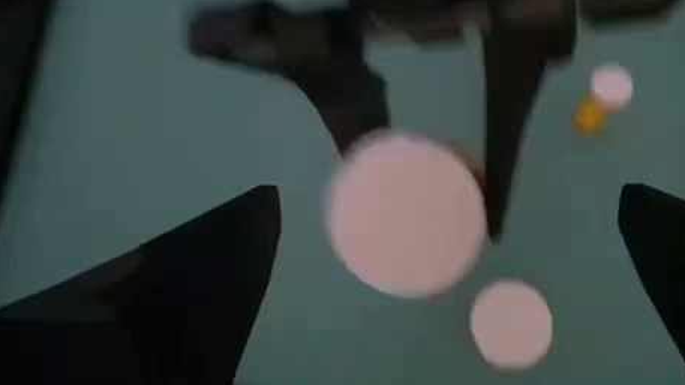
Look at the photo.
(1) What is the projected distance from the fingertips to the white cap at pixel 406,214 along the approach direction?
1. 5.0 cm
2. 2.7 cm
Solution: 2
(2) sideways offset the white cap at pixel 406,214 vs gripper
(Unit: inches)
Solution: left by 0.4 in
